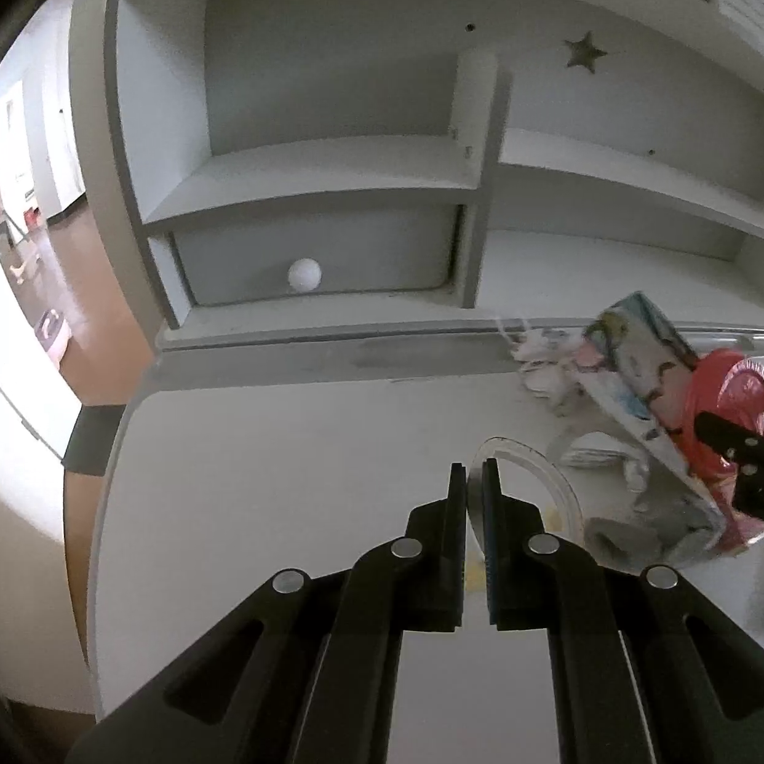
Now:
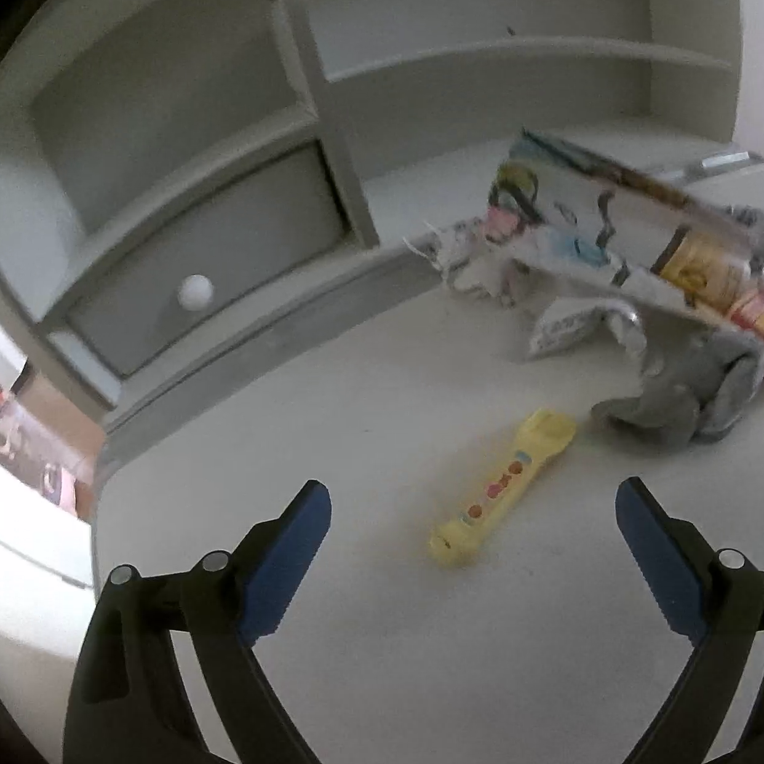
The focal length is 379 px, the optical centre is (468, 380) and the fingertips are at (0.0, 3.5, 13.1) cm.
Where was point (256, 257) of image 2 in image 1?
[368, 270]
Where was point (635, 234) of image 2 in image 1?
[674, 402]
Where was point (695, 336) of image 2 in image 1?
[681, 496]
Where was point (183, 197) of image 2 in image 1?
[336, 195]
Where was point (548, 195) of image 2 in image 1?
[628, 348]
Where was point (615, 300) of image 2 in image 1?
[638, 450]
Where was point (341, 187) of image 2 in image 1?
[465, 249]
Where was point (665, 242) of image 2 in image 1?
[691, 417]
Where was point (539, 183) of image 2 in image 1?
[626, 335]
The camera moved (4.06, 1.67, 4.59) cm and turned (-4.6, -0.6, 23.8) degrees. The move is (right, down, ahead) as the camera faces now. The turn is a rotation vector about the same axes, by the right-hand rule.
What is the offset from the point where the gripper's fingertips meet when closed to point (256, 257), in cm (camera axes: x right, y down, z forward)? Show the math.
In image 1: (368, 270)
Lens distortion: too large to triangulate
Estimated depth ≈ 22.2 cm
Right of the camera ≈ -14.6 cm
Down from the camera ≈ -8.5 cm
From the fingertips = (right, down, depth) - fingertips = (-14.6, -8.5, 22.2) - (0.0, 3.5, 13.1) = (-14.6, -12.0, 9.1) cm
Between the fingers? no
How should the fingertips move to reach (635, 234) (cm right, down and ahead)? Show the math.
In image 1: (674, 402)
Lens distortion: too large to triangulate
Estimated depth ≈ 16.2 cm
Right of the camera ≈ 8.1 cm
Down from the camera ≈ -7.1 cm
From the fingertips = (right, down, depth) - fingertips = (8.1, -7.1, 16.2) - (0.0, 3.5, 13.1) = (8.1, -10.6, 3.1) cm
Between the fingers? no
